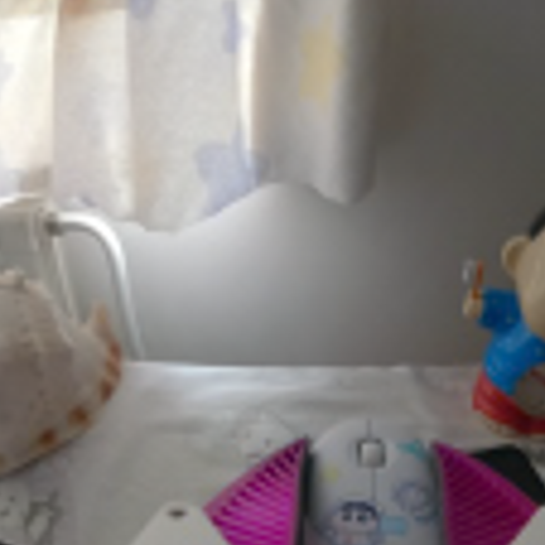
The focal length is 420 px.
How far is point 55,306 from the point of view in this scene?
36.4 centimetres

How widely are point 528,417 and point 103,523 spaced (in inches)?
14.75

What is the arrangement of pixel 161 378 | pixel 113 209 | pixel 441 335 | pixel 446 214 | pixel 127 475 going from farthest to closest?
1. pixel 441 335
2. pixel 446 214
3. pixel 113 209
4. pixel 161 378
5. pixel 127 475

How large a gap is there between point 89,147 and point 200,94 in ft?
0.575

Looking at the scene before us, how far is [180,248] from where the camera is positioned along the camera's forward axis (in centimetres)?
64.4

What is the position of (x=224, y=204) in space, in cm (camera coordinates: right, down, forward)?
(-6.1, -8.1, 50.9)

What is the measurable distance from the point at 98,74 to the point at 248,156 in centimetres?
22.7

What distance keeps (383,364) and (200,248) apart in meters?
0.363

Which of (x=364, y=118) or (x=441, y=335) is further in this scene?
(x=441, y=335)

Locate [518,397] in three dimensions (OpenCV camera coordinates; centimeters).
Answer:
(20.6, 11.0, 30.6)

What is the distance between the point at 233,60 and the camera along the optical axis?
0.435 meters

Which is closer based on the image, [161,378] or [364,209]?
[161,378]

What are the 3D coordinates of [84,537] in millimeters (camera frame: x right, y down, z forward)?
(-161, 195, 249)

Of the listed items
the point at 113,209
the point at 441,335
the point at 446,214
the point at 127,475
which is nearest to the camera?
the point at 127,475

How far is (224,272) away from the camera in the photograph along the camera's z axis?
0.653m

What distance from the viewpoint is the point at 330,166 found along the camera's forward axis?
0.487 meters

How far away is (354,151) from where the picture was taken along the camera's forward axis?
0.467m

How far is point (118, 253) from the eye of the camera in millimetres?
605

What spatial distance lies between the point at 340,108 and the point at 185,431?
1.203ft

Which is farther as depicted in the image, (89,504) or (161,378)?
(161,378)

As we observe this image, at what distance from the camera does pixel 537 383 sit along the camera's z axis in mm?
293

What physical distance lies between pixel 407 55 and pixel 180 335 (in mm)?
560

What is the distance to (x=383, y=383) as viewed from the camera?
401 millimetres
